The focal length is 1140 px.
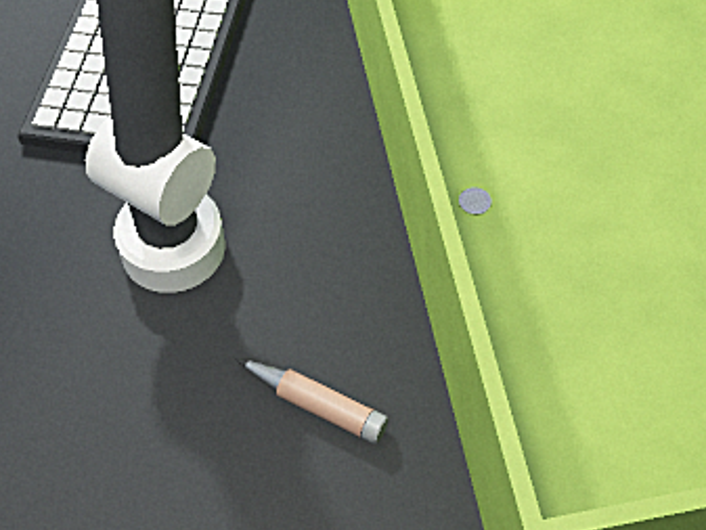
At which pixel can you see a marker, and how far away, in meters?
(321, 401), 0.717 meters

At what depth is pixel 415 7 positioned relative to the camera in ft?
3.012

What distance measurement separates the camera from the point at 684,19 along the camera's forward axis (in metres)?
0.905

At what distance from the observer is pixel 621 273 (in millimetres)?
779

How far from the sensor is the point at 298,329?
2.509 feet

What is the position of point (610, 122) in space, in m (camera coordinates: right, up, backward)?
(0.194, 0.107, -0.850)

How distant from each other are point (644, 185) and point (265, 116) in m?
0.287

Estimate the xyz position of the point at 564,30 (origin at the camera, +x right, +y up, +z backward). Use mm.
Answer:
(170, 188, -901)

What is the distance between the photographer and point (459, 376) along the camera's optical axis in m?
0.682

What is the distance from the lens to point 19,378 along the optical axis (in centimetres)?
75.0

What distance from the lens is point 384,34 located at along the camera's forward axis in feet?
2.462

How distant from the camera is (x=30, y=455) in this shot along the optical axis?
2.368 feet
